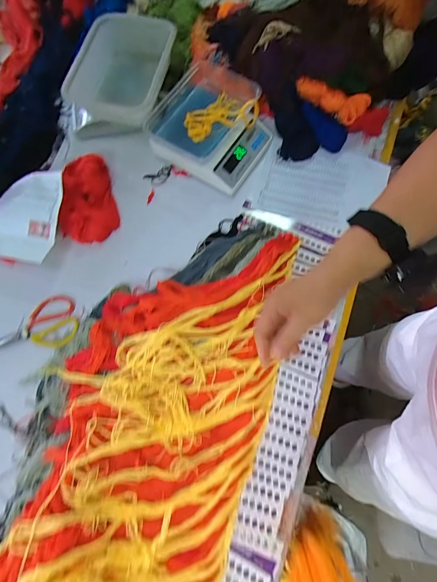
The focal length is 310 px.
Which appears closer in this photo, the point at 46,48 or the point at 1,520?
the point at 1,520

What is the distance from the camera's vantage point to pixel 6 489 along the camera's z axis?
0.584m

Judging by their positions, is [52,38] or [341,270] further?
[52,38]

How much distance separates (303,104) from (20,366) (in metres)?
0.901

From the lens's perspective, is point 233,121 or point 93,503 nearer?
point 93,503

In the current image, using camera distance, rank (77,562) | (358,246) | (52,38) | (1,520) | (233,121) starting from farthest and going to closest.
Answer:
(52,38) → (233,121) → (1,520) → (77,562) → (358,246)

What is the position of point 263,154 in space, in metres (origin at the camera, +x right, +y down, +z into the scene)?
(0.115, -0.347, 0.776)

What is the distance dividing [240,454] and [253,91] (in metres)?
0.813

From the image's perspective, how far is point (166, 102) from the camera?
748mm

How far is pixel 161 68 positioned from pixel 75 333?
2.428ft

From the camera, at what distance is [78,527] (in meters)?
0.482

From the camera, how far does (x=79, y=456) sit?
20.27 inches

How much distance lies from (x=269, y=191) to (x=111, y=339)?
507mm

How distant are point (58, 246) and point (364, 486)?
867 mm

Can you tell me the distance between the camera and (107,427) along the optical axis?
53.3 cm

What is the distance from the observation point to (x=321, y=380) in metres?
0.610

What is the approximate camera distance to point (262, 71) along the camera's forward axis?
2.374 feet

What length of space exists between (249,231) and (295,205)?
5.76 inches

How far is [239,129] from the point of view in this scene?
732mm

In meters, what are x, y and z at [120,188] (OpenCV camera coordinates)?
(-0.251, -0.261, 0.779)

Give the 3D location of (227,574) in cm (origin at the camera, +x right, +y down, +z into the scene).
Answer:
(1.6, 48.5, 52.1)

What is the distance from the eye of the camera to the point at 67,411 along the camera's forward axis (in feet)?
1.852

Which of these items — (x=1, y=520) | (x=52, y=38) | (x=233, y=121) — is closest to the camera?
(x=1, y=520)
